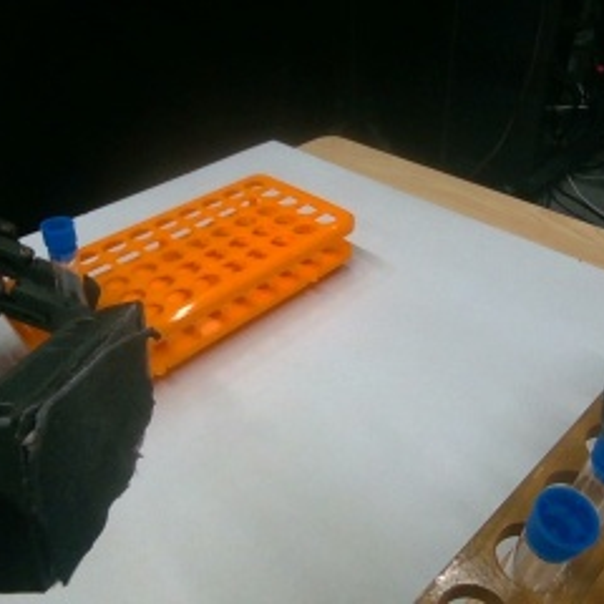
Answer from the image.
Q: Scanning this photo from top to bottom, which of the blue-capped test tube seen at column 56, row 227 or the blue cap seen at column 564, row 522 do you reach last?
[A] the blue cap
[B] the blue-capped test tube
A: A
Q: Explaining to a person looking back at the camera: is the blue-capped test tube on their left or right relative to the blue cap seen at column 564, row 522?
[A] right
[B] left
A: A
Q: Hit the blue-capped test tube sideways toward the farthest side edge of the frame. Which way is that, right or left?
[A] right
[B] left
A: A
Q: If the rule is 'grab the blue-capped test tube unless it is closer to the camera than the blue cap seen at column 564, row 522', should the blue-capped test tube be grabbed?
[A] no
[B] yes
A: B
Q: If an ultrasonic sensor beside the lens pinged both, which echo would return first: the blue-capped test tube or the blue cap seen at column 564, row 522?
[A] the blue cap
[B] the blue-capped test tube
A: A
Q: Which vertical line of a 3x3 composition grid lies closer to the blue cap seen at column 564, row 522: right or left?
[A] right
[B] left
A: A
